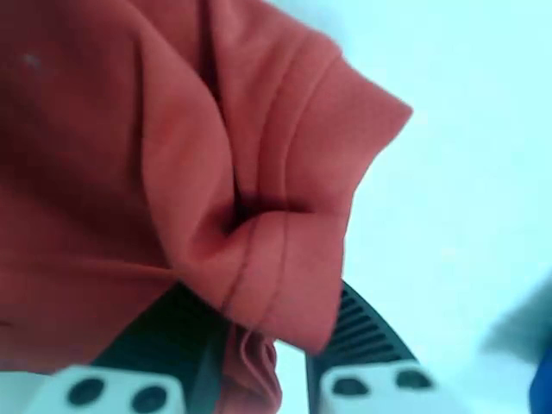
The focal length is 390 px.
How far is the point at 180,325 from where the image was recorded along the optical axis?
0.307ft

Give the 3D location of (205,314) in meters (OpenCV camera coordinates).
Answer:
(-0.020, 0.027, 0.099)

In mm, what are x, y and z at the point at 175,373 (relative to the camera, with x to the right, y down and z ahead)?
(-22, 34, 79)

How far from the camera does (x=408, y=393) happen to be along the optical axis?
0.238 ft

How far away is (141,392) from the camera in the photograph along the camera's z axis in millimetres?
71

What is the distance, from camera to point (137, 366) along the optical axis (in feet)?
0.262

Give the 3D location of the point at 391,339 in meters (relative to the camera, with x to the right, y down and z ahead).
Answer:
(0.024, 0.030, 0.089)

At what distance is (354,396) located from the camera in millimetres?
74

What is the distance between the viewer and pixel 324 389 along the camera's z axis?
0.240 ft

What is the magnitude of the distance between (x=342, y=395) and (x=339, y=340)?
17 millimetres

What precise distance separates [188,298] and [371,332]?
0.157 ft

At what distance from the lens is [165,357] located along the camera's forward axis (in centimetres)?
8.3

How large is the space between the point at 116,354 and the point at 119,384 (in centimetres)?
1.2

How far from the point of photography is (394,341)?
89 mm

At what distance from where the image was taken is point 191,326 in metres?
0.094
